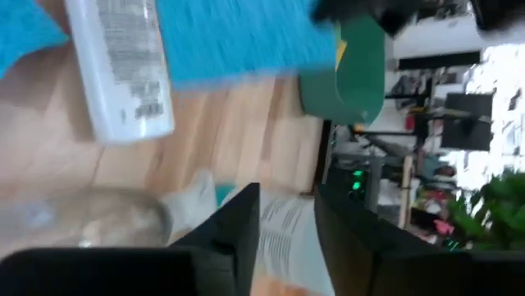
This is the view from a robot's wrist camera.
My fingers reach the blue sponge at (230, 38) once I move 1.1 inches to the left, 2.4 inches up and 2.7 inches forward.
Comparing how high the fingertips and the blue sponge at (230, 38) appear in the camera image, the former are lower.
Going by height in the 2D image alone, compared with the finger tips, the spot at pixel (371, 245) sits lower.
